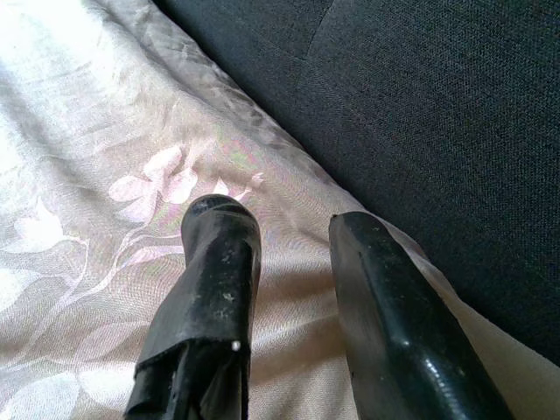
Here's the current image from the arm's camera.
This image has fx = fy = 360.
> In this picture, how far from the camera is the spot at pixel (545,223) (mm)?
166mm
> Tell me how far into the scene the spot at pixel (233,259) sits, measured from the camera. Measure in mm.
66mm
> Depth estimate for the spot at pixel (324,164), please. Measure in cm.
28cm
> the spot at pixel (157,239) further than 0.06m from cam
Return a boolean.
True
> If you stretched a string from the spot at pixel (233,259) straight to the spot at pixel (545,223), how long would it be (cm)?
17cm
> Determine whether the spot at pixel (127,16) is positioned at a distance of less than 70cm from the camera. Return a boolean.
True
